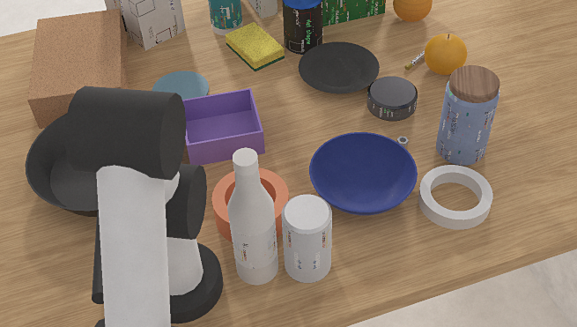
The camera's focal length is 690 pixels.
From the look of it, the plate at 338,67 is 126.9 cm from the camera.
Taking depth into account, the can at 302,18 and the surface at 367,173 are 32.9 cm apart.
From the viewpoint of this photo, the bowl at 363,173 is 109.2 cm away.
The estimated depth of the can at 302,18 from the camera is 123.9 cm.
The distance between the lens and the box at 75,60 is 120.6 cm.
The distance between the camera and the surface at 470,118 comes out to 101.9 cm.
Seen from the camera, the surface at 477,228 lies at a depth of 101.7 cm.
